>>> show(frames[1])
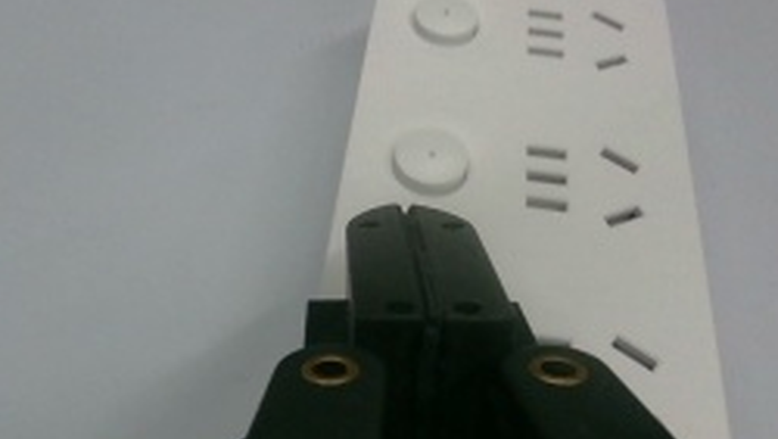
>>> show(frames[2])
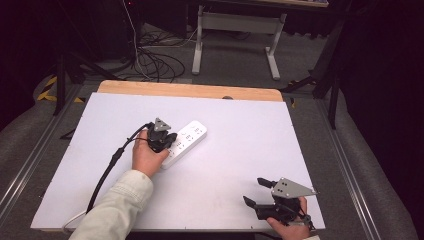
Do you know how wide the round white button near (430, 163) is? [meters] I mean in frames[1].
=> 0.015 m
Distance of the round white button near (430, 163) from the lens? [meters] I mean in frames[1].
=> 0.131 m
